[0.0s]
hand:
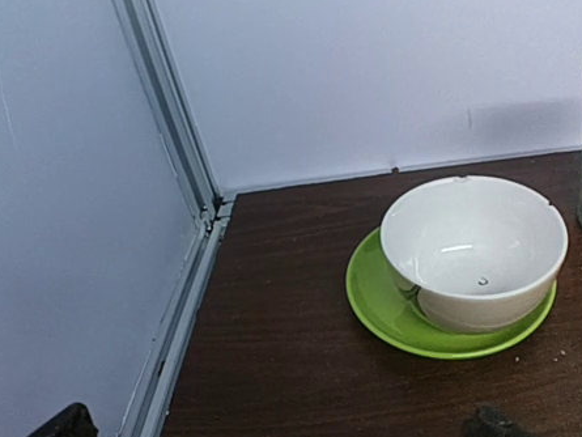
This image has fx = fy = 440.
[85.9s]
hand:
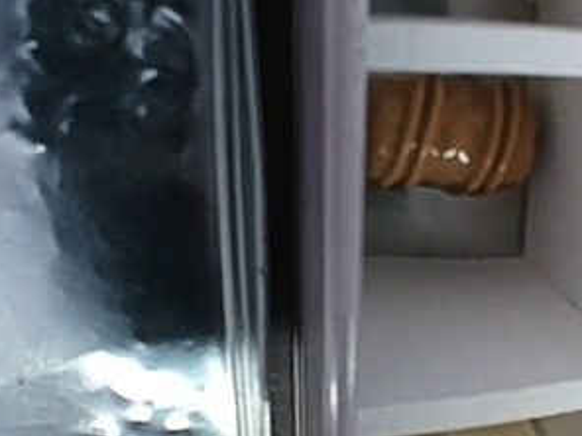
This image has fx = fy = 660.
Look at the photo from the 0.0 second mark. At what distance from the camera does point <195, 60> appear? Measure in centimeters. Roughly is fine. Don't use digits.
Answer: forty-four centimetres
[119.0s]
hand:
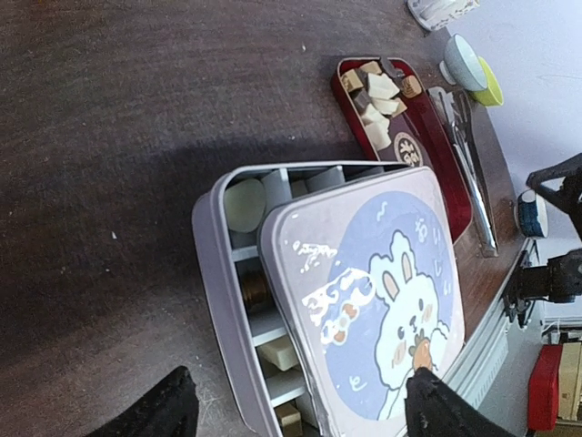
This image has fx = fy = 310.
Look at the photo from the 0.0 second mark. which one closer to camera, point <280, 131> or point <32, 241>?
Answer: point <32, 241>
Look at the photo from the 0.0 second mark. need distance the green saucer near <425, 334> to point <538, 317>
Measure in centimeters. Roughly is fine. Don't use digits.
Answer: seven centimetres
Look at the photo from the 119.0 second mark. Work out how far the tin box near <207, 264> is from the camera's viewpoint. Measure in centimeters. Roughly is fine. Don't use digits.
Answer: eighteen centimetres
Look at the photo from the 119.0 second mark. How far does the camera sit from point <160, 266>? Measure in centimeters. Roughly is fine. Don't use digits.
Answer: eighteen centimetres
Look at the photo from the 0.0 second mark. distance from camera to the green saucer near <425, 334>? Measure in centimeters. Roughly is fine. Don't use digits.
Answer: twenty-seven centimetres
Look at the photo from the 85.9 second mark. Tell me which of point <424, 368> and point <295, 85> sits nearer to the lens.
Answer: point <424, 368>
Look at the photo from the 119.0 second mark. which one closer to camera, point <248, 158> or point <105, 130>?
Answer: point <105, 130>
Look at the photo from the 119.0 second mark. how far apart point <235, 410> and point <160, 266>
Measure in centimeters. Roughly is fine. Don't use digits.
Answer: eleven centimetres
